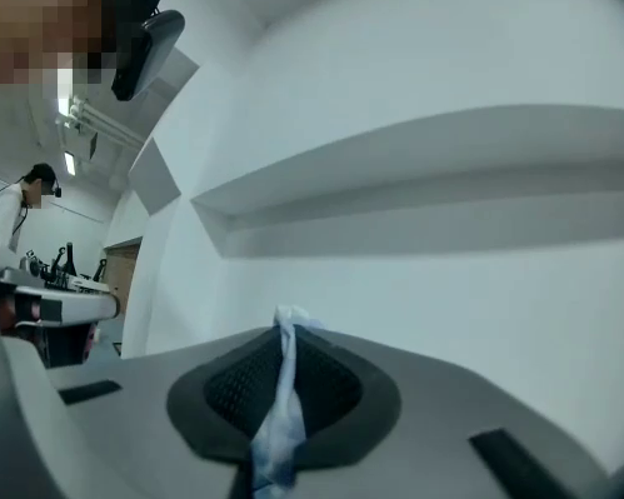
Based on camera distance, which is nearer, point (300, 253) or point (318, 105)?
point (318, 105)

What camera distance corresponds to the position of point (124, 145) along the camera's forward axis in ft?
5.21

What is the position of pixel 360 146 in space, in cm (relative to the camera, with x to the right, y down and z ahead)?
(7.9, -15.8, 27.0)

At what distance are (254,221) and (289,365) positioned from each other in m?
0.48

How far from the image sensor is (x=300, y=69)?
373 mm

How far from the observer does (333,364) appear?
76 mm

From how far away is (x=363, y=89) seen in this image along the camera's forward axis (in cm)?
25.8

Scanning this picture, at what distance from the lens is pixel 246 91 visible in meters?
0.50

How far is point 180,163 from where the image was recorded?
1.458 ft

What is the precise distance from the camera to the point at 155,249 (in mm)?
458

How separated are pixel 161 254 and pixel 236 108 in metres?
0.52

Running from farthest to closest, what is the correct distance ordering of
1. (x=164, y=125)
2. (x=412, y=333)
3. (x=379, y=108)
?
(x=164, y=125) > (x=412, y=333) > (x=379, y=108)

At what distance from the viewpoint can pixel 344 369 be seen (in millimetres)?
70

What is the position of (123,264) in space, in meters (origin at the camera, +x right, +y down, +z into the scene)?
(-1.953, 0.192, 1.414)

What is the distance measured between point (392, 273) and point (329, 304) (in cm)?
13.2

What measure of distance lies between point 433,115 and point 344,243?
26.5 centimetres

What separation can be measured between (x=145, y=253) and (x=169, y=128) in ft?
1.41

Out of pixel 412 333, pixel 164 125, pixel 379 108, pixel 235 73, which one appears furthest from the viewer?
pixel 235 73

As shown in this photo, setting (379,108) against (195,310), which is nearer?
(379,108)

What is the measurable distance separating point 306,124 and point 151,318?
57.5 cm

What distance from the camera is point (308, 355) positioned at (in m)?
0.09

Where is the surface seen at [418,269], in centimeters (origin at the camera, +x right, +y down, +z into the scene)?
(18.2, 3.5, 30.8)
